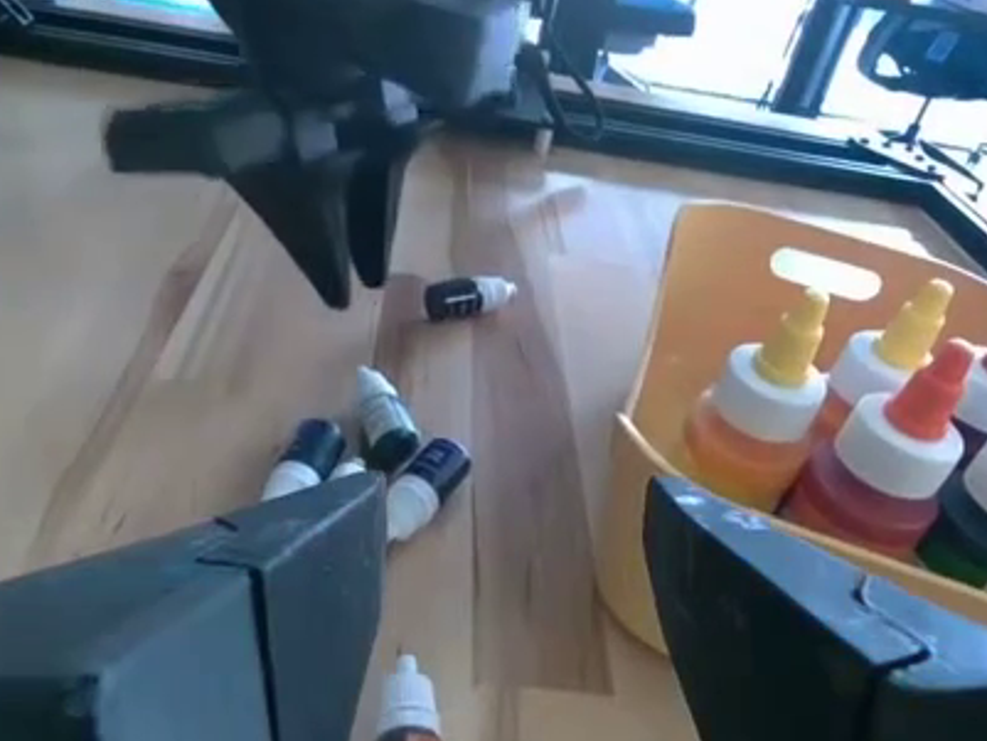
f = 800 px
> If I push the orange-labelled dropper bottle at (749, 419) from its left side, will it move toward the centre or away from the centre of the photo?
Away from the centre
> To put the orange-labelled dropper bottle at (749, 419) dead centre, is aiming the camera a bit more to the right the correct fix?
Yes
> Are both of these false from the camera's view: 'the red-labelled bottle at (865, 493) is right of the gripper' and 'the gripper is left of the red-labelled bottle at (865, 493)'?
No
